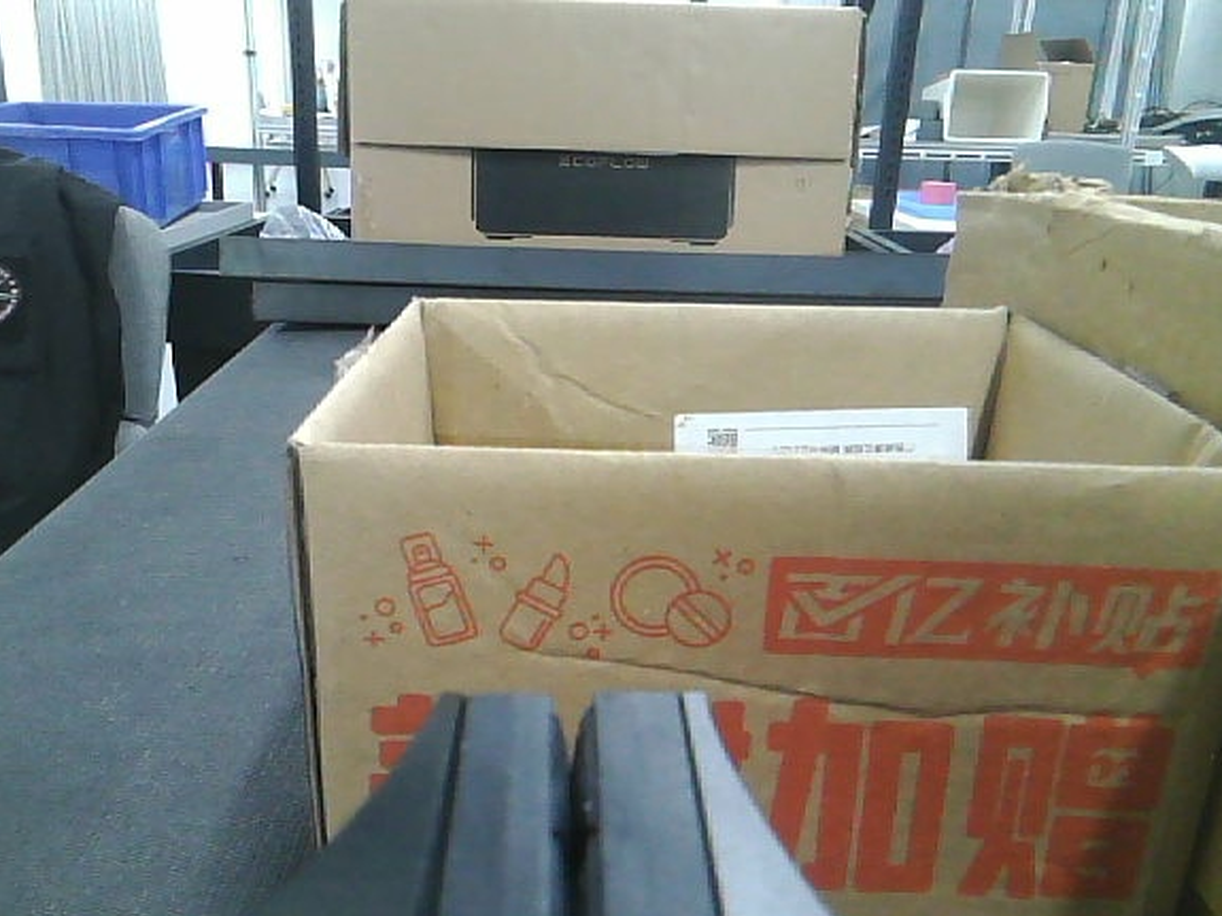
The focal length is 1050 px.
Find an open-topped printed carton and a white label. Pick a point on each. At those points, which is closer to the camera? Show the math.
Open-topped printed carton: pixel (789, 640), depth ≈ 23.3 cm
White label: pixel (821, 436), depth ≈ 35.3 cm
Depths: 23.3 < 35.3
Closer to the camera: open-topped printed carton
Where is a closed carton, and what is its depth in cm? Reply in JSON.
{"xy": [598, 117], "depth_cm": 97.7}
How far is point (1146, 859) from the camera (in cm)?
24.3
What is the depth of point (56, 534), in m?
0.582
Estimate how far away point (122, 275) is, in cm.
114.3
